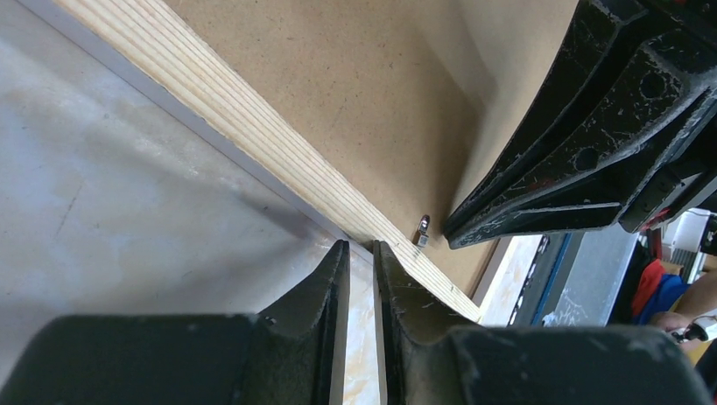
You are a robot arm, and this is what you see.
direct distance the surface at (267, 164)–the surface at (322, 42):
0.047 meters
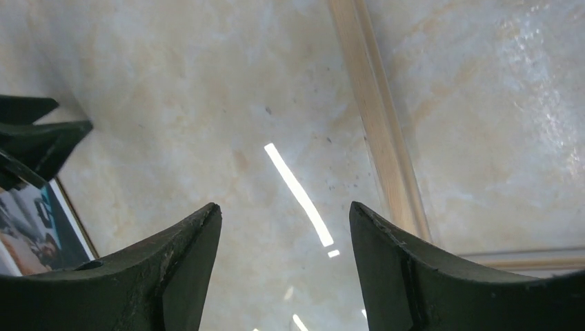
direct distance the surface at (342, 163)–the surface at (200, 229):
0.147 meters
